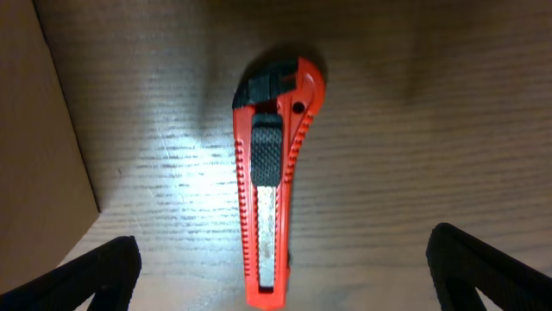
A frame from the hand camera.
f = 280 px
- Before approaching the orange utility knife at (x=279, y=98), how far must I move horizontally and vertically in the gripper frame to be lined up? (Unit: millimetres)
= right 2 / up 45
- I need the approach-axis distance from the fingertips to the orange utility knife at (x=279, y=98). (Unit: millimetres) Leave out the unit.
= 41
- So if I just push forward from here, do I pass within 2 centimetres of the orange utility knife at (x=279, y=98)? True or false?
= false
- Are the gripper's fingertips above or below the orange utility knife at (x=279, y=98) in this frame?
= below
